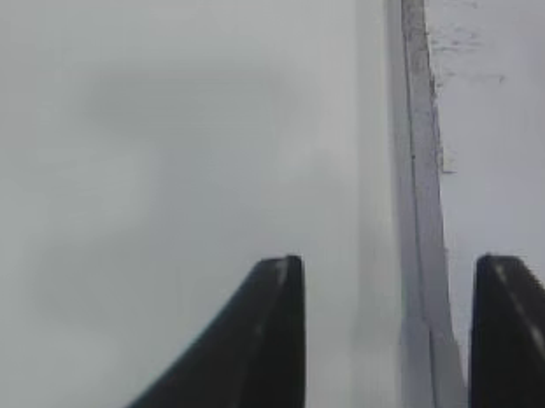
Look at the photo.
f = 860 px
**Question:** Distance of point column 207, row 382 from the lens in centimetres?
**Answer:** The distance from the camera to point column 207, row 382 is 8.8 cm.

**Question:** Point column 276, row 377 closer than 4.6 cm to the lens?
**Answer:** No

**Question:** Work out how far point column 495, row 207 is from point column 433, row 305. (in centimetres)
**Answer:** Taking depth into account, point column 495, row 207 and point column 433, row 305 are 5.1 cm apart.

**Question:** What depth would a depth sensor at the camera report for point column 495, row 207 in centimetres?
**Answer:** Point column 495, row 207 is at a depth of 35.1 cm.

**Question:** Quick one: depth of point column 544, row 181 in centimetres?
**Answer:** The depth at point column 544, row 181 is 35.5 cm.

